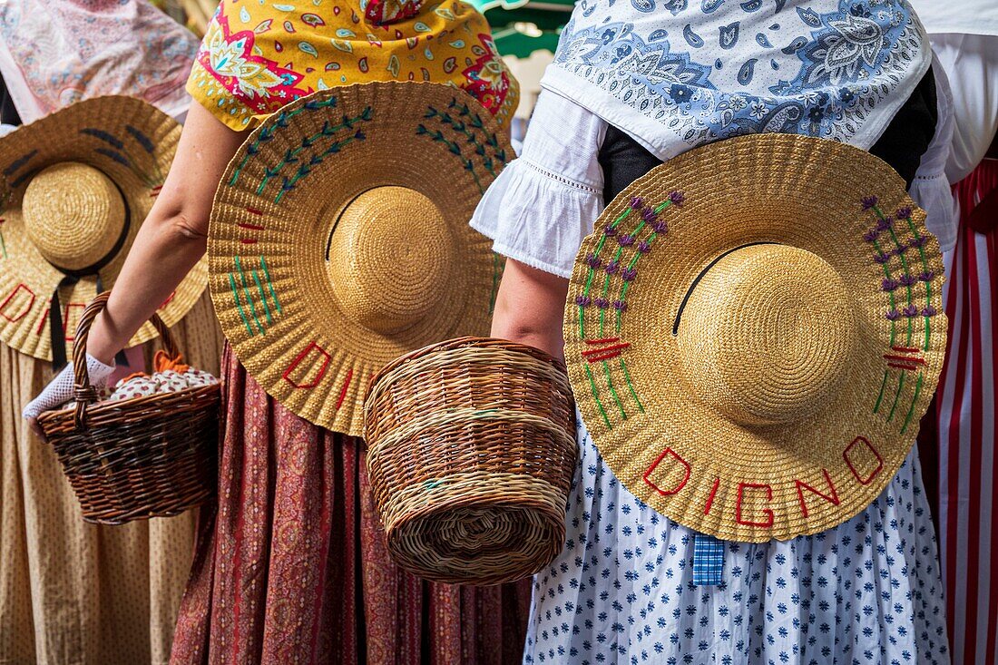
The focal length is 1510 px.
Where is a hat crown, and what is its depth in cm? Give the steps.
Pixel: (768, 334)
Edge pixels: (728, 415), (807, 251)
Span in pixels = √((807 − 728)² + (415 − 251)²) = 182 px
True span ≈ 18.7 cm
Depth = focal length × true span / span in pixels = 1510 × 18.7 / 182 = 155.1 cm
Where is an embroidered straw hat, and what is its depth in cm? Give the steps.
Pixel: (758, 335)
Edge pixels: (705, 532), (809, 140)
Span in pixels = √((809 − 705)² + (532 − 140)²) = 406 px
True span ≈ 42.7 cm
Depth = focal length × true span / span in pixels = 1510 × 42.7 / 406 = 158.8 cm
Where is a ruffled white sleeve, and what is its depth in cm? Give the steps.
Pixel: (547, 188)
Edge pixels: (523, 261), (575, 104)
Span in pixels = √((575 − 523)² + (261 − 104)²) = 165 px
True span ≈ 17.3 cm
Depth = focal length × true span / span in pixels = 1510 × 17.3 / 165 = 158.3 cm
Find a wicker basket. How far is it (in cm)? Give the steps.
Pixel: (472, 459)
Edge pixels: (468, 337), (474, 583)
Span in pixels = √((474 − 468)² + (583 − 337)²) = 246 px
True span ≈ 25.5 cm
Depth = focal length × true span / span in pixels = 1510 × 25.5 / 246 = 156.5 cm
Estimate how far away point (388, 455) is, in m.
1.586
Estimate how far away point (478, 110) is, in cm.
197.3
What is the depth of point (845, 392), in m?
1.618
